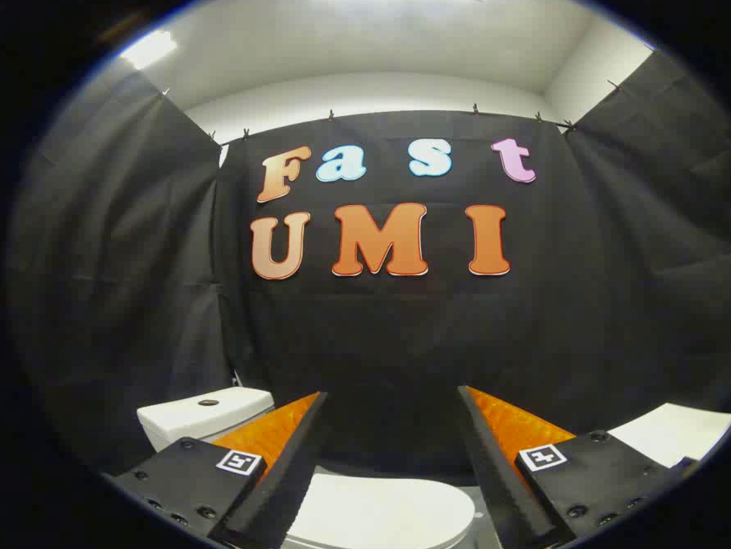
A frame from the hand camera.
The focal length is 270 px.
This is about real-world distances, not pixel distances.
point-to-point distance the spot at (444, 320)–the spot at (442, 177): 709 millimetres.
sensor-to-spot at (444, 320) distance: 974 millimetres.
the spot at (566, 249) ↔ the spot at (242, 127) distance: 2191 millimetres.
